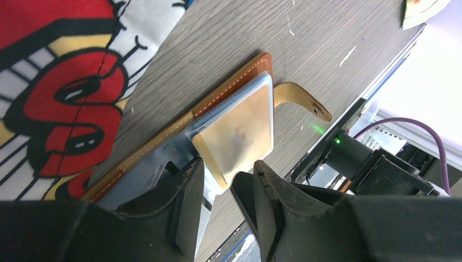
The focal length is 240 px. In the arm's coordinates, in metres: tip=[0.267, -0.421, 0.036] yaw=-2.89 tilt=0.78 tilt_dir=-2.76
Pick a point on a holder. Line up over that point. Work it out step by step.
Holder: pixel (229, 90)
Going straight down, the gripper lands at: (223, 157)
Error right in the image ~ 0.010 m
Error up in the image ~ 0.044 m
Image right, in the arm's axes = (cos(yaw), sin(yaw)) = (cos(-2.89), sin(-2.89)) = (-0.969, -0.249)
Image up, in the arm's axes = (-sin(yaw), cos(yaw)) = (0.249, -0.969)
Move = error right * image right + error up * image up = 0.010 * (-0.969, -0.249) + 0.044 * (0.249, -0.969) = (0.001, -0.045) m
New position = tip + move = (0.267, -0.421) + (0.001, -0.045) = (0.268, -0.466) m
Length of the move = sqrt(0.001**2 + (-0.045)**2) = 0.045 m
Already lined up (within 0.02 m)? 0.045 >= 0.02, so no
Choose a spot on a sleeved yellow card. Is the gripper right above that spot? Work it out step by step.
Sleeved yellow card: pixel (237, 137)
Going straight down, the gripper lands at: (223, 157)
Error right in the image ~ 0.012 m
Error up in the image ~ 0.010 m
Image right, in the arm's axes = (cos(yaw), sin(yaw)) = (cos(-2.89), sin(-2.89)) = (-0.969, -0.249)
Image up, in the arm's axes = (-sin(yaw), cos(yaw)) = (0.249, -0.969)
Move = error right * image right + error up * image up = 0.012 * (-0.969, -0.249) + 0.010 * (0.249, -0.969) = (-0.009, -0.013) m
New position = tip + move = (0.267, -0.421) + (-0.009, -0.013) = (0.258, -0.434) m
Length of the move = sqrt((-0.009)**2 + (-0.013)**2) = 0.016 m
Lined up (within 0.02 m)? 0.016 < 0.02, so yes
